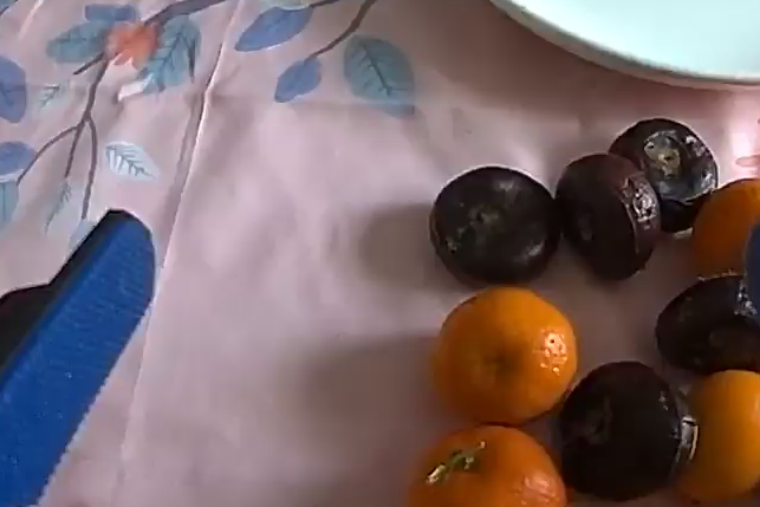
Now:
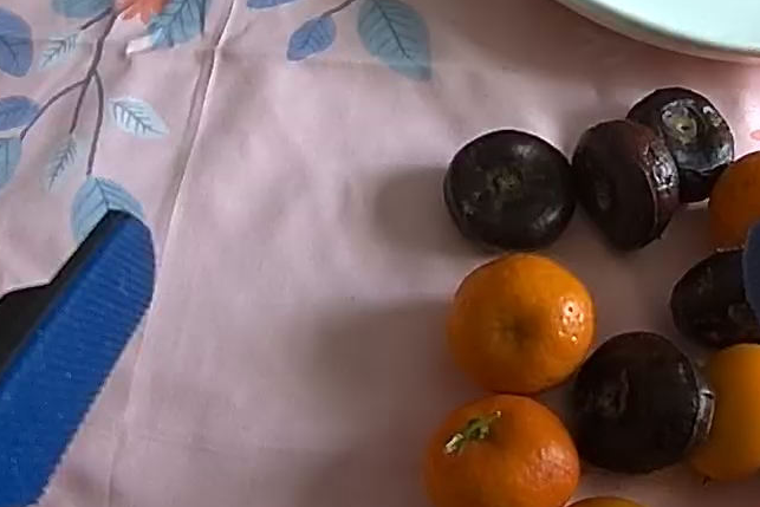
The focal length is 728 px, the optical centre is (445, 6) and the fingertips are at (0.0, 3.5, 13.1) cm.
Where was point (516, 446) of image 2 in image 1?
[501, 475]
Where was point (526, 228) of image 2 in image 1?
[509, 263]
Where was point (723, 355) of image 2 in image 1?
[708, 381]
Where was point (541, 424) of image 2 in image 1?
[525, 454]
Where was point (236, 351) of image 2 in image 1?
[229, 389]
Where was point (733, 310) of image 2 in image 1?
[714, 336]
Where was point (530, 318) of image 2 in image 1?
[512, 351]
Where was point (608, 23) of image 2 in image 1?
[589, 56]
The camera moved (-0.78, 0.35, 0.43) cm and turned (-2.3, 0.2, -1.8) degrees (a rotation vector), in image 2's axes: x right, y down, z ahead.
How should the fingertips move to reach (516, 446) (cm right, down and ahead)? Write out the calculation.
In image 1: (501, 475)
Lens distortion: too large to triangulate
Depth ≈ 15.4 cm
Right of the camera ≈ 1.7 cm
Down from the camera ≈ 10.8 cm
Offset = (right, down, depth) - fingertips = (1.7, 10.8, 15.4) - (0.0, 3.5, 13.1) = (1.7, 7.3, 2.3) cm
If I closed now, would that point be between the fingertips? no
